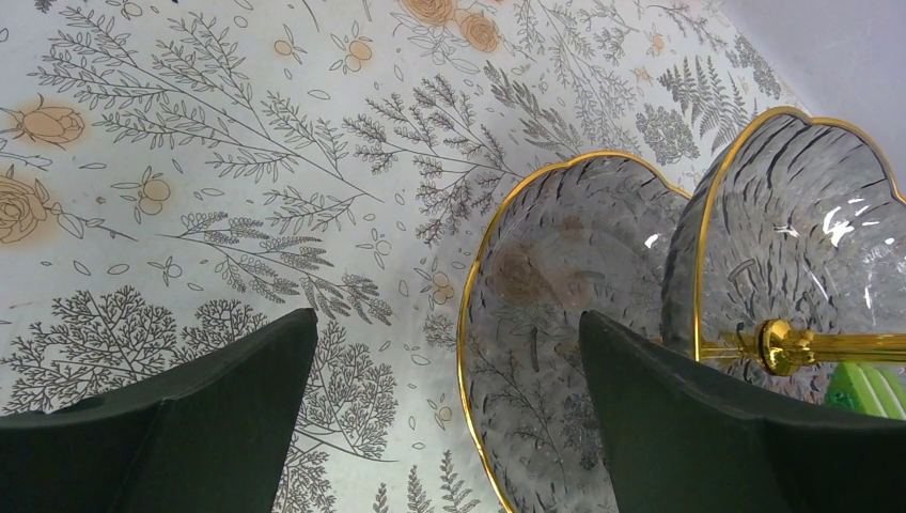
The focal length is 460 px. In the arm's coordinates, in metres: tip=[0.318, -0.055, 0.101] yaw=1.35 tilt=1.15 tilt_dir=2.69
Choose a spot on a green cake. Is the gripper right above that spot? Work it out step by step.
Green cake: pixel (867, 392)
Where the gripper would land: (363, 334)
Error right in the picture ≈ 0.151 m
Error up in the picture ≈ -0.025 m
Picture right, in the arm's axes = (cos(yaw), sin(yaw)) = (cos(1.35), sin(1.35)) = (0.219, 0.976)
Picture up, in the arm's axes = (-sin(yaw), cos(yaw)) = (-0.976, 0.219)
Move = error right * picture right + error up * picture up = 0.151 * (0.219, 0.976) + (-0.025) * (-0.976, 0.219) = (0.057, 0.142) m
New position = tip + move = (0.318, -0.055) + (0.057, 0.142) = (0.375, 0.087) m
Distance to move = sqrt(0.057^2 + 0.142^2) = 0.153 m
Lined up (within 0.02 m)? 0.153 >= 0.02, so no
